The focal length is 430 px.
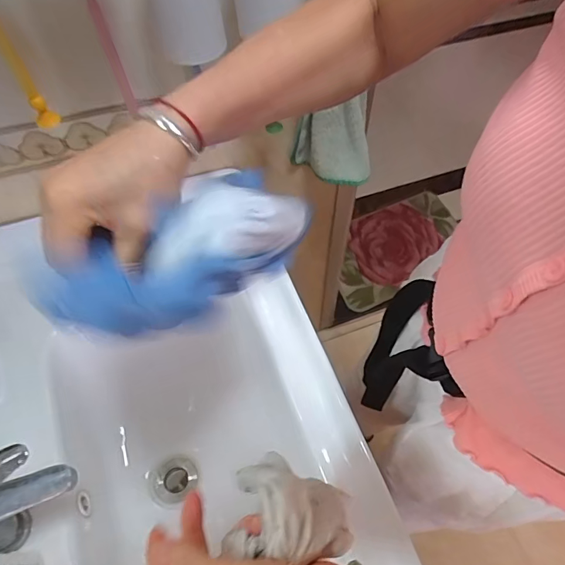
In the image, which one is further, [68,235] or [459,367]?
[459,367]

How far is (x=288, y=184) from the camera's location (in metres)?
0.803

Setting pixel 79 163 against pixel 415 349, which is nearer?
pixel 79 163

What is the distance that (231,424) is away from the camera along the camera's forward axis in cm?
63.3

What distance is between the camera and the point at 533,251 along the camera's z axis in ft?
0.719

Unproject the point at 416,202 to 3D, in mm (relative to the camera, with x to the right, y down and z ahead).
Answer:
(541, -314, 1682)

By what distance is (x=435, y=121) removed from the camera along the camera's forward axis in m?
1.910

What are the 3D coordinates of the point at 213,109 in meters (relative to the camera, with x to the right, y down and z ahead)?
(-0.046, -0.120, 0.313)

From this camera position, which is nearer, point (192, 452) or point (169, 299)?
point (169, 299)

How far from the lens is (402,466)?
0.545 meters

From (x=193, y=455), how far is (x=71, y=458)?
0.156 meters

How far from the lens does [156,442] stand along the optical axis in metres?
0.618

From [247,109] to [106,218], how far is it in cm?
12.7

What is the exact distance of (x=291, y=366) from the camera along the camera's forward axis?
585 mm

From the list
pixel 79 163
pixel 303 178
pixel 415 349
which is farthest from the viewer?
pixel 303 178

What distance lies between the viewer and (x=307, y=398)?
57.2 centimetres

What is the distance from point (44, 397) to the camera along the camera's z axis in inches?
22.98

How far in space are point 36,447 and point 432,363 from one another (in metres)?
0.503

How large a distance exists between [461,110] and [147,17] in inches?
71.09

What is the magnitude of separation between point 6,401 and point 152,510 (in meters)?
0.233

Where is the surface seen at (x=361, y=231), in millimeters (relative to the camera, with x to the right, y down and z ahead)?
(305, -185, 1596)

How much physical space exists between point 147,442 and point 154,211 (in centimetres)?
43.9

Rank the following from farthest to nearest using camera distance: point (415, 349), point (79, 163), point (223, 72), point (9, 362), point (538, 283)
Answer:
point (9, 362)
point (415, 349)
point (223, 72)
point (79, 163)
point (538, 283)
